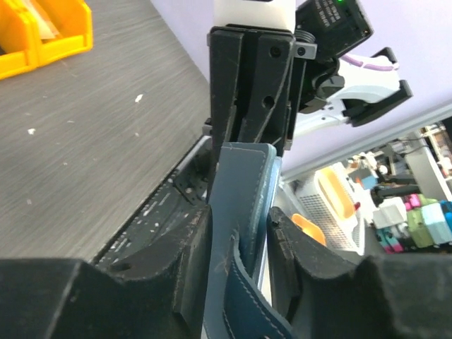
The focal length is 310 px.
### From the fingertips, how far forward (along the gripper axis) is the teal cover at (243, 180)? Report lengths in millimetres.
7 mm.

